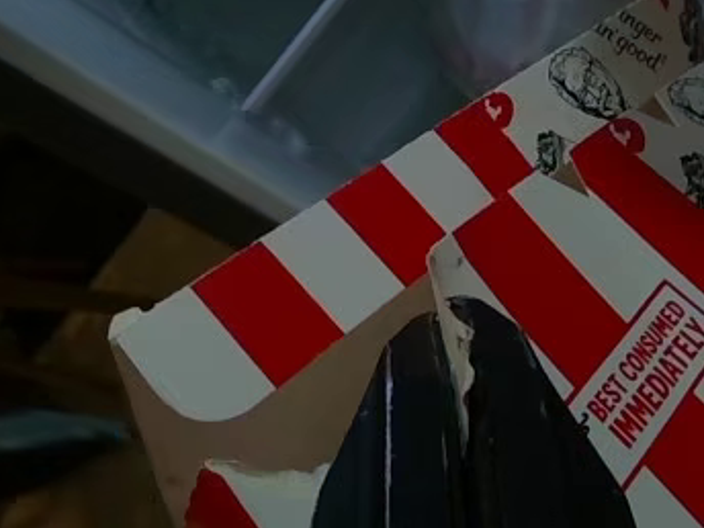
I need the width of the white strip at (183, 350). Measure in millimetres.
I'd put it at 13 mm.

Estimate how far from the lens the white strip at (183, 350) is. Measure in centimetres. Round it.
Its depth is about 12 cm.

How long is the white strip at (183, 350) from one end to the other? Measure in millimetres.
It measures roughly 20 mm.

